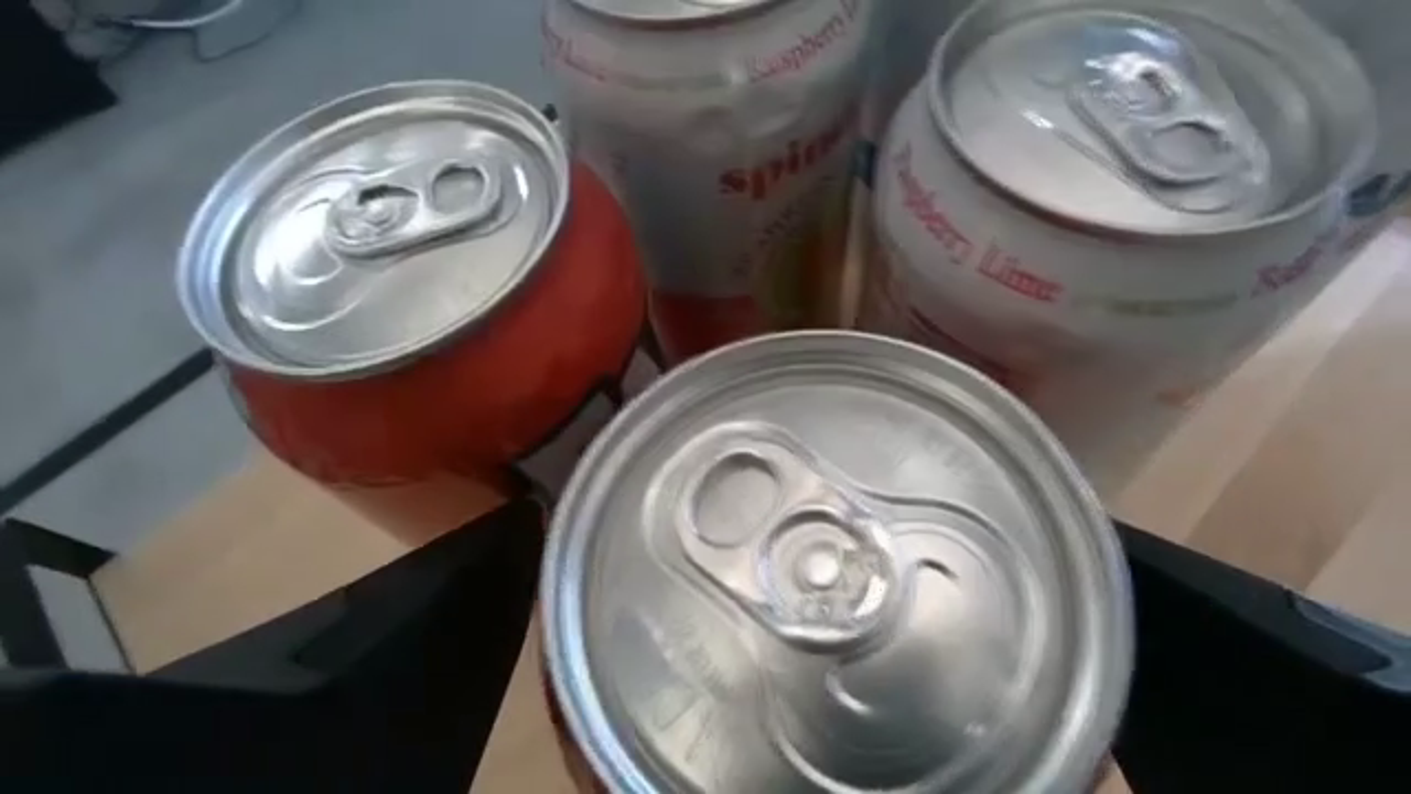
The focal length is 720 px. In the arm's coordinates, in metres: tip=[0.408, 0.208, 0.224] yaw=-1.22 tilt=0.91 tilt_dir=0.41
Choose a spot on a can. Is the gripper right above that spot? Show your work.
Can: pixel (834, 561)
Spot straight below the gripper: (777, 529)
Error right in the image ≈ 0.004 m
Error up in the image ≈ -0.018 m
Image right, in the arm's axes = (cos(yaw), sin(yaw)) = (cos(-1.22), sin(-1.22)) = (0.344, -0.939)
Image up, in the arm's axes = (-sin(yaw), cos(yaw)) = (0.939, 0.344)
Move = error right × image right + error up × image up = 0.004 × (0.344, -0.939) + (-0.018) × (0.939, 0.344) = (-0.016, -0.010) m
Target = tip + move = (0.408, 0.208) + (-0.016, -0.010) = (0.392, 0.198) m
Distance to move = √((-0.016)² + (-0.010)²) = 0.019 m
Lined up (within 0.02 m)? 0.019 < 0.02, so yes
